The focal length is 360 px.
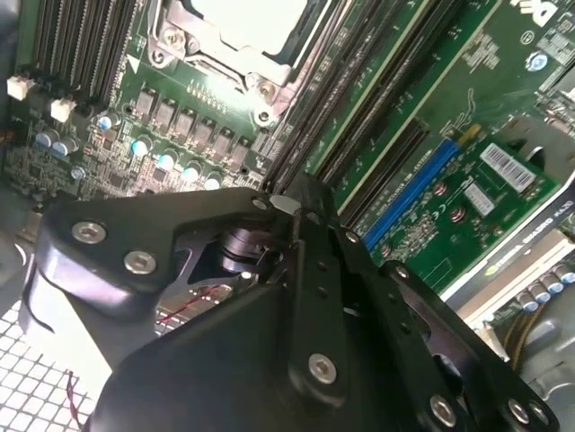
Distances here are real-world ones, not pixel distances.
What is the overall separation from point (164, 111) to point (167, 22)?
0.04 metres

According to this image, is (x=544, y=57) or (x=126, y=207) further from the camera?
(x=544, y=57)

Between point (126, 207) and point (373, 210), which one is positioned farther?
point (373, 210)

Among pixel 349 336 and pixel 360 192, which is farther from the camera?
pixel 360 192

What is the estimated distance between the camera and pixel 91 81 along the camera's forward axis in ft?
0.56

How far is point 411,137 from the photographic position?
0.17 m

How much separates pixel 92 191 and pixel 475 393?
8.19 inches

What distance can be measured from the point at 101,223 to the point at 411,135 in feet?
0.47

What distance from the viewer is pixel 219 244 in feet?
0.37

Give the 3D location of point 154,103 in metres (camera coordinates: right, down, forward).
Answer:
(-0.065, -0.055, 0.176)

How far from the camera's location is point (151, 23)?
15.6 centimetres

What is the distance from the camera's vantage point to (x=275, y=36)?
0.15 m

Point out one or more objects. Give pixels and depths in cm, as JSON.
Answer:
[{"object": "socket", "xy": [238, 27], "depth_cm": 15.1}]

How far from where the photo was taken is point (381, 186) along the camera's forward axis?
190 mm

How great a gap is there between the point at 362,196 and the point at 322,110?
2.07 inches

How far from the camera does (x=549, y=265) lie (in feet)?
0.63

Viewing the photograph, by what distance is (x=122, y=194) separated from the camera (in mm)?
207

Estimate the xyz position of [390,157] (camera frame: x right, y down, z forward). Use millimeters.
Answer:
(53, -28, 181)
